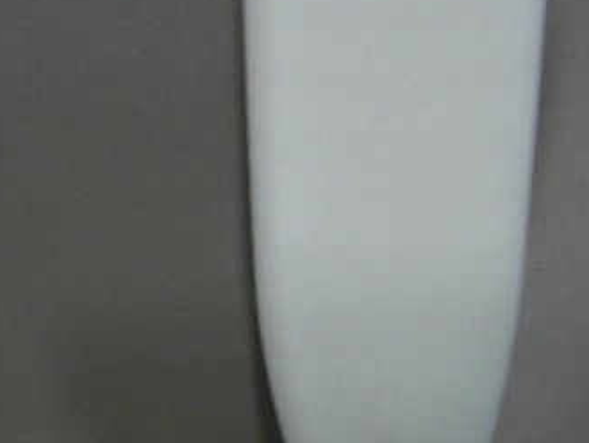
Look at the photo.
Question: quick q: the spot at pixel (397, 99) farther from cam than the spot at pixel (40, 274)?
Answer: no

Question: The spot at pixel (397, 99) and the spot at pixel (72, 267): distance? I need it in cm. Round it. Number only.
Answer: 8

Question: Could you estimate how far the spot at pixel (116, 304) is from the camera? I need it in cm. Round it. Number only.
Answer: 18

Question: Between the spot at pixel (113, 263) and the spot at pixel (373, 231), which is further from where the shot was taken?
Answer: spot at pixel (113, 263)

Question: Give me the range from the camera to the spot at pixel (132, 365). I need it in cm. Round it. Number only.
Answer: 18

